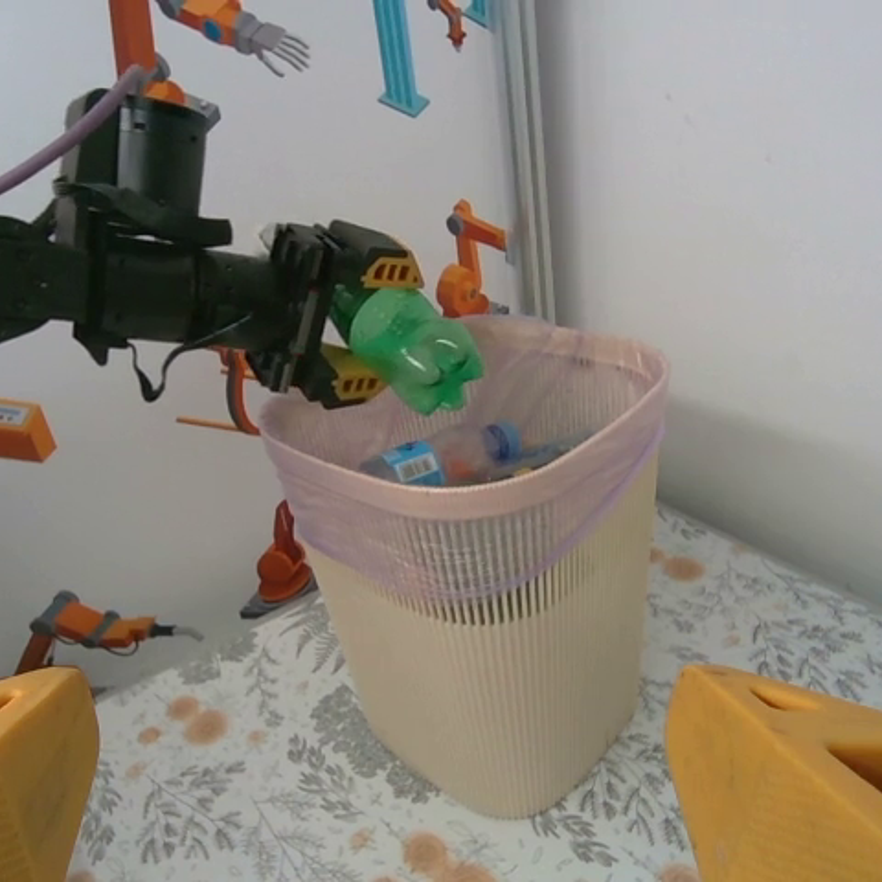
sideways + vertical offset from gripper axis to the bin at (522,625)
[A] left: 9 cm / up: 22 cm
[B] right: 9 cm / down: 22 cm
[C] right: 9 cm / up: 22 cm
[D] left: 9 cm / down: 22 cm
B

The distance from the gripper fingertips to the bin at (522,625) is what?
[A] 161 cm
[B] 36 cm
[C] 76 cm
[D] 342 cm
B

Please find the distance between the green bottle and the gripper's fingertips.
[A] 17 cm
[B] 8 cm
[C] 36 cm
C

